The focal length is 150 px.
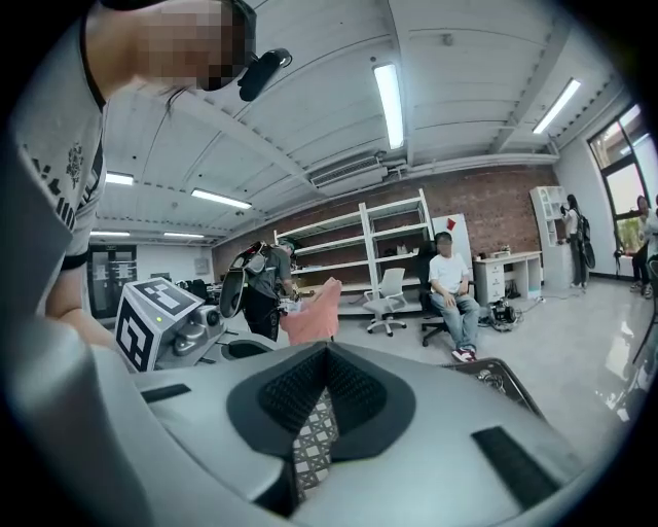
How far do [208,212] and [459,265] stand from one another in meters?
4.577

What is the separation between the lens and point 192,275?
4142mm

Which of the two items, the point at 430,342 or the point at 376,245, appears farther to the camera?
the point at 376,245

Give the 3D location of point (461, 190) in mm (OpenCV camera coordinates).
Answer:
(2288, -1253, 2071)

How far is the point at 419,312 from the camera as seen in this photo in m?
2.124

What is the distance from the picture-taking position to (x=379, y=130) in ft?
5.286

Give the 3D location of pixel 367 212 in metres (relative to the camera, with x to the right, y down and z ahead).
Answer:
(0.583, -0.758, 2.222)

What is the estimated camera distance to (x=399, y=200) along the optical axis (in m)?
2.542

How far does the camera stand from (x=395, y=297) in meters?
1.750

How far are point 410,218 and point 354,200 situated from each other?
3.632ft

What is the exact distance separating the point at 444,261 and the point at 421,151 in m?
1.977

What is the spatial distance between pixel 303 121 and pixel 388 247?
219.7cm

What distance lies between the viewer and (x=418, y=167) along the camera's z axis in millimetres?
2054

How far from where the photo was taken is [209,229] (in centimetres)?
390.6

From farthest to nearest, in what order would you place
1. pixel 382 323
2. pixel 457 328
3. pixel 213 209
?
pixel 213 209 → pixel 382 323 → pixel 457 328

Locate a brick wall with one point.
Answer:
(483, 207)

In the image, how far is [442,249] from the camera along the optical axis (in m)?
1.362

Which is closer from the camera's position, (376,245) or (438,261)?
(438,261)
